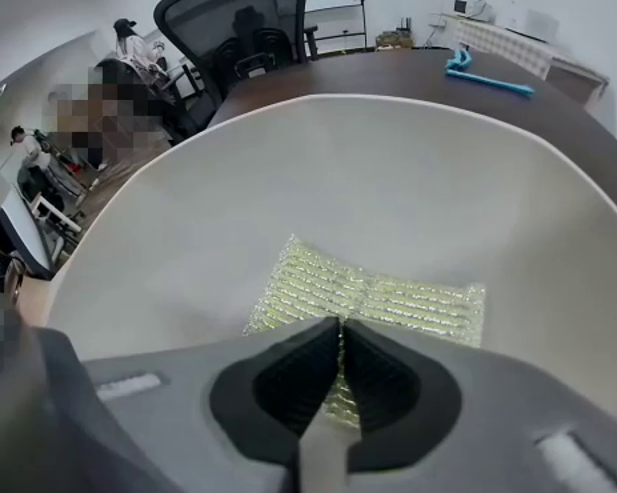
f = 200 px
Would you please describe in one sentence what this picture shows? A gripper reaches toward a shiny yellow-silver textured cloth in a large whitish container, with a dark table, a black office chair and people in the room behind it.
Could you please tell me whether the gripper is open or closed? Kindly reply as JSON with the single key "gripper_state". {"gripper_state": "closed"}
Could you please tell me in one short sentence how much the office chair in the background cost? I'm sorry, but the chair's price can't be told from the photo.
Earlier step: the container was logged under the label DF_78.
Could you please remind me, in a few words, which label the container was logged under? It was DF_78.
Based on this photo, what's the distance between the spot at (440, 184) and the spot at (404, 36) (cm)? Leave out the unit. 412.4
